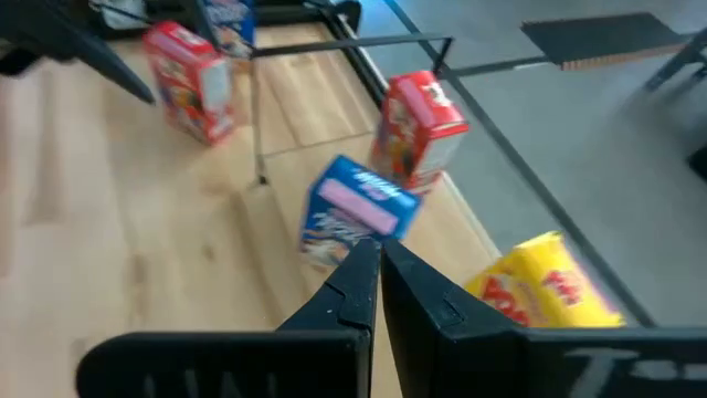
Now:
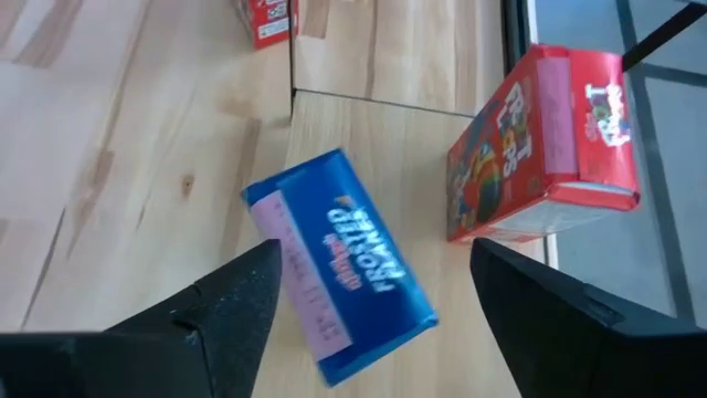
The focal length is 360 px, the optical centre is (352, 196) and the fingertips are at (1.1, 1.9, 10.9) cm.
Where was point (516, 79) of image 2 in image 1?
[390, 96]
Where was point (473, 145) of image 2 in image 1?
[384, 140]
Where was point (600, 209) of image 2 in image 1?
[455, 135]
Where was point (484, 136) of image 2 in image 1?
[387, 132]
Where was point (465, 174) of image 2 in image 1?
[388, 156]
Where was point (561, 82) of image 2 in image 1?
[412, 89]
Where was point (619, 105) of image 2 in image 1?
[439, 90]
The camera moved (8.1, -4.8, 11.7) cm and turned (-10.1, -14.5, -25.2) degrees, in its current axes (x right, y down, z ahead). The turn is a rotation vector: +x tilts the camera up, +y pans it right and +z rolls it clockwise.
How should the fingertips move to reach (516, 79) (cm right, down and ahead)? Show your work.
Same point in image 1: (390, 96)
Lens distortion: small
Without the rotation = (390, 96) rotated by (10.1, 14.5, 25.2) degrees = (551, 66)
Disparity in x = 551 - 516 = 35 px
Pixels from centre = 551 - 352 = 199 px
Depth = (focal length * move right - pixels from centre * move ahead) / disparity = (360 * 8.1 - 199 * 11.7) / 35 = (2916 - 2328.3) / 35 = 587.7 / 35 = 16.8 cm
Right of the camera = (x - centre x) * depth / focal length = (516 - 352) * 16.8 / 360 = 7.7 cm
Down from the camera = (y - centre y) * depth / focal length = (79 - 196) * 16.8 / 360 = -5.5 cm
Offset = (right, down, depth) - fingertips = (7.7, -5.5, 16.8) - (1.1, 1.9, 10.9) = (6.6, -7.4, 5.9) cm
Would closing now pinch that exact spot? no
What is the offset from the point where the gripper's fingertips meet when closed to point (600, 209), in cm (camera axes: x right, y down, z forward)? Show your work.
Same point in image 1: (455, 135)
Lens distortion: small
Without the rotation = (455, 135) rotated by (10.1, 14.5, 25.2) degrees = (602, 138)
Disparity in y = 138 - 209 = -71 px
Pixels from centre = 138 - 196 = -58 px
Depth = (focal length * move down - pixels from centre * move ahead) / disparity = (360 * (-4.8) - (-58) * 11.7) / (-71) = (-1728 - (-678.6)) / (-71) = -1049.4 / (-71) = 14.8 cm
Right of the camera = (x - centre x) * depth / focal length = (600 - 352) * 14.8 / 360 = 10.2 cm
Down from the camera = (y - centre y) * depth / focal length = (209 - 196) * 14.8 / 360 = 0.5 cm
Offset = (right, down, depth) - fingertips = (10.2, 0.5, 14.8) - (1.1, 1.9, 10.9) = (9.1, -1.4, 3.9) cm
Would closing now pinch that exact spot? no
